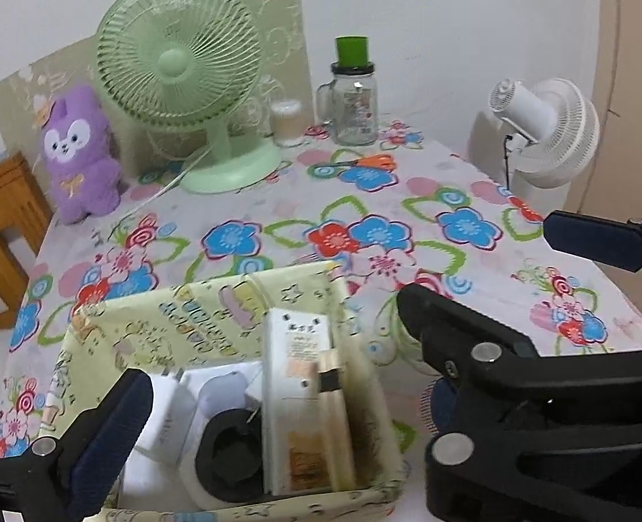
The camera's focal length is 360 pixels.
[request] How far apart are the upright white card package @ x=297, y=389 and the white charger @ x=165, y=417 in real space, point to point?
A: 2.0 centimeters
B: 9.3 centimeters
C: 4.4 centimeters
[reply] B: 9.3 centimeters
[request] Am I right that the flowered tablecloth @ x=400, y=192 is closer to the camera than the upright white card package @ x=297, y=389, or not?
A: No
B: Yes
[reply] A: No
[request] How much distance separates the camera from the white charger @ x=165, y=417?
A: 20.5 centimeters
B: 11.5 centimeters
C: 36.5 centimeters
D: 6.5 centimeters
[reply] A: 20.5 centimeters
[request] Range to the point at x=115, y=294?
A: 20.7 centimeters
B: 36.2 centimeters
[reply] B: 36.2 centimeters
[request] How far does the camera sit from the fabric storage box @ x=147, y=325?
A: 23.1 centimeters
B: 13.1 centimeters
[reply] A: 23.1 centimeters
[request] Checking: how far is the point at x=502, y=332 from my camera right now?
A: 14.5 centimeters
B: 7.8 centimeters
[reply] B: 7.8 centimeters
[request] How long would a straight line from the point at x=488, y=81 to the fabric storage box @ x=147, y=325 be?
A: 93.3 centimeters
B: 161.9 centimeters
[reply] A: 93.3 centimeters
